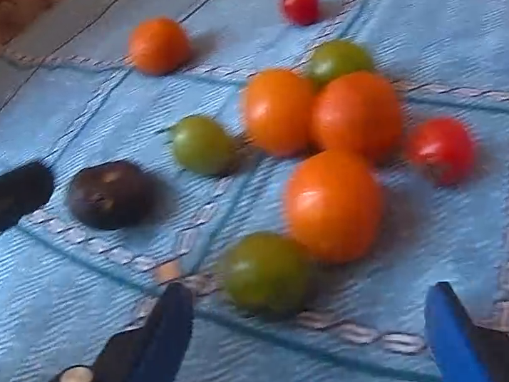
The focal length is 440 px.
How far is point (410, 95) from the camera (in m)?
0.217
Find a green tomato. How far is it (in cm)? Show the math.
Pixel: (264, 274)
Endpoints: (220, 274), (310, 274)
Span in pixels = 310 − 220 = 90 px
Real span ≈ 3.1 cm
Distance = focal length × real span / span in pixels = 440 × 3.1 / 90 = 15.2 cm
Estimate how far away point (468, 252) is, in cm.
15.3
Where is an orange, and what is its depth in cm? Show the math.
Pixel: (331, 199)
Endpoints: (333, 150), (333, 263)
Span in pixels = 263 − 150 = 113 px
Real span ≈ 4.0 cm
Distance = focal length × real span / span in pixels = 440 × 4.0 / 113 = 15.6 cm
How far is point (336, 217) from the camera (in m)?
0.143
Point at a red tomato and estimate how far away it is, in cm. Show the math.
Pixel: (443, 148)
Endpoints: (419, 125), (468, 174)
Span in pixels = √((468 − 419)² + (174 − 125)²) = 69 px
Real span ≈ 2.8 cm
Distance = focal length × real span / span in pixels = 440 × 2.8 / 69 = 17.9 cm
